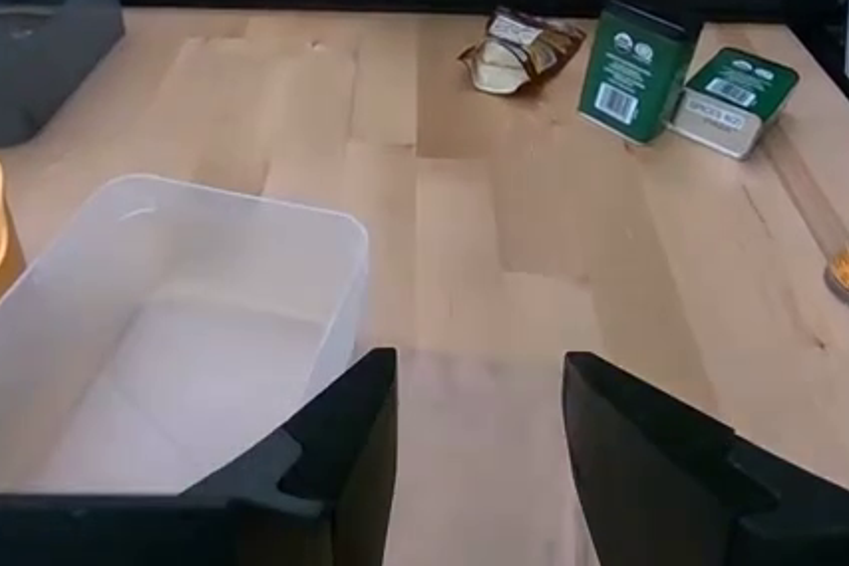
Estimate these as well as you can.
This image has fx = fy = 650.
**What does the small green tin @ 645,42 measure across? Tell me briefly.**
It measures about 61 mm.

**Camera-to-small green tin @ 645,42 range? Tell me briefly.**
Roughly 403 mm from the viewpoint.

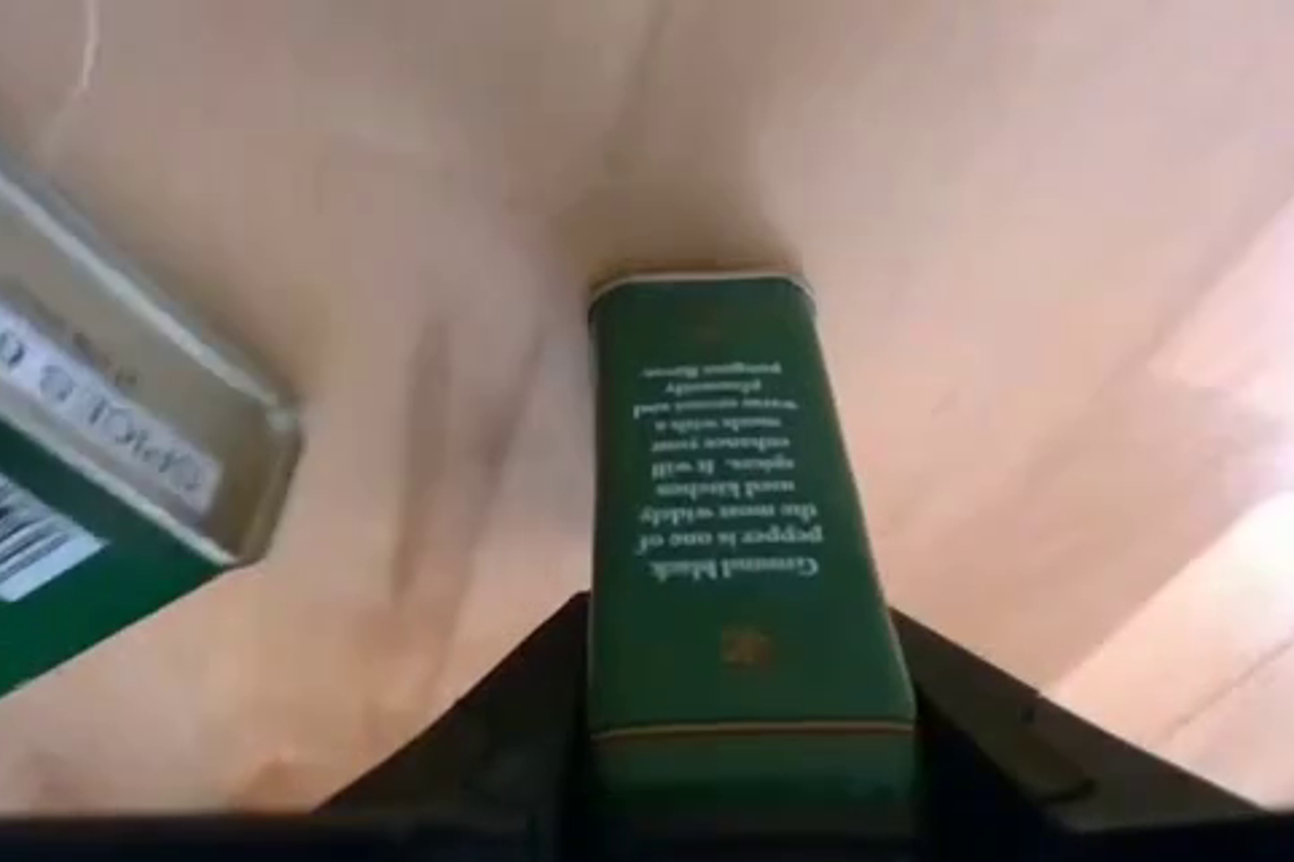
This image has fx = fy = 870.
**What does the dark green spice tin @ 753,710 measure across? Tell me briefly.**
It measures about 27 mm.

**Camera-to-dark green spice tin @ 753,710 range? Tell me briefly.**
Roughly 72 mm from the viewpoint.

